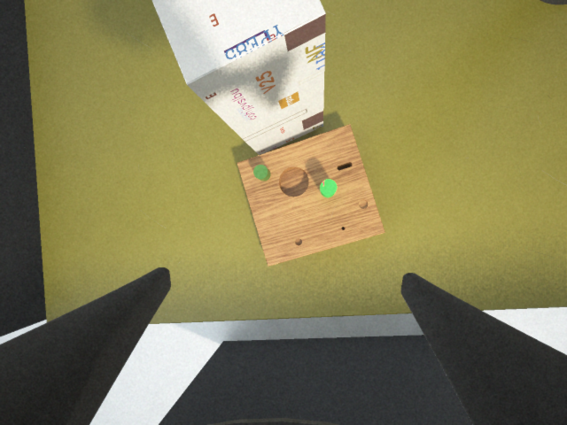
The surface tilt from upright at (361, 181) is 90°.
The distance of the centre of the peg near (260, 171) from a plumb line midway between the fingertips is 0.099 meters.
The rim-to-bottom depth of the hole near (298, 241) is 0.005 meters.
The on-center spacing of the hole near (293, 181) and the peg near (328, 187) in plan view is 0.044 meters.
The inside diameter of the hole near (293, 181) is 0.038 meters.
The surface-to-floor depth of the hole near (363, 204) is 0.003 meters.
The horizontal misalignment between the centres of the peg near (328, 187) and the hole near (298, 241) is 0.074 meters.
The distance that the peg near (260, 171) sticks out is 0.020 meters.
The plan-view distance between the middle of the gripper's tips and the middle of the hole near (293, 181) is 0.073 meters.
